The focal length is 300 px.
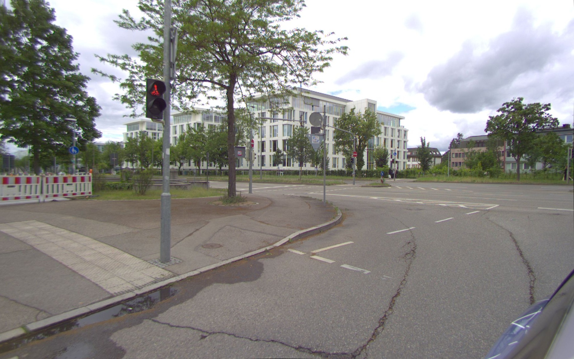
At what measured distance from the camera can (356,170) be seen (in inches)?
2087

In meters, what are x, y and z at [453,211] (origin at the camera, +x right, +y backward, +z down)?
(6.98, -12.13, 1.37)

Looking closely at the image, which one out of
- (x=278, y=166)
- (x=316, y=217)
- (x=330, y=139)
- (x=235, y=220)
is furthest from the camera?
(x=330, y=139)

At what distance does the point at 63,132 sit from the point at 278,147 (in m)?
53.1

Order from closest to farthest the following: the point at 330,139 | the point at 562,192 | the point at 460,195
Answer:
the point at 460,195
the point at 562,192
the point at 330,139

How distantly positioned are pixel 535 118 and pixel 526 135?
1799 mm

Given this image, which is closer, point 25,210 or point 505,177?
point 25,210

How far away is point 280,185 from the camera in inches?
1250

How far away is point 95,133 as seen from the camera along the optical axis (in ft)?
71.1

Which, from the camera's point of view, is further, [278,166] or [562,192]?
[278,166]

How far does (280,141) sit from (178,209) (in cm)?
6213

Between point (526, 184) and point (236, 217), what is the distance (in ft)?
102

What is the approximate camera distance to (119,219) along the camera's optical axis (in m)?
7.88

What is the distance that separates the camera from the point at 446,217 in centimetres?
1013

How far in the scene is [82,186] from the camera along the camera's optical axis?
18.1m

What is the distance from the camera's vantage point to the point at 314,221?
832cm

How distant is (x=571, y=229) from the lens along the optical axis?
8.21m

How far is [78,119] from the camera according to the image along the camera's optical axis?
20.3 metres

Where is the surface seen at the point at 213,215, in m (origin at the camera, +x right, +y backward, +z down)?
(-2.06, -8.81, 1.14)

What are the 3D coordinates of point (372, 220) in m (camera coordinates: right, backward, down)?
(2.88, -9.59, 1.39)

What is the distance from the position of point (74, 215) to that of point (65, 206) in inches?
95.8

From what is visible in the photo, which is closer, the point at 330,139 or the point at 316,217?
the point at 316,217

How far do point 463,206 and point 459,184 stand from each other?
58.9ft
